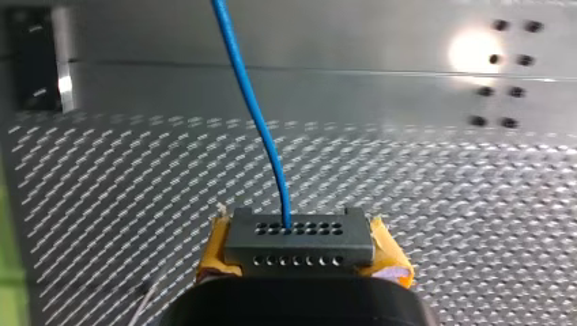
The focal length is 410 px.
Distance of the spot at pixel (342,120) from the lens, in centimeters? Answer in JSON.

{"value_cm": 41.4}

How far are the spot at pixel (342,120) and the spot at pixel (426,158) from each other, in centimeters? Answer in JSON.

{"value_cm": 9.7}

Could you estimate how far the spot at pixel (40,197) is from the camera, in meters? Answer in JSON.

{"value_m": 0.456}

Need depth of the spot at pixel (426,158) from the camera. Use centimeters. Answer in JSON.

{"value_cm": 42.4}

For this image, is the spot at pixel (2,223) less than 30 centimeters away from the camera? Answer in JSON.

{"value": false}

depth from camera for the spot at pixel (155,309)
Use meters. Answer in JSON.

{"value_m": 0.500}

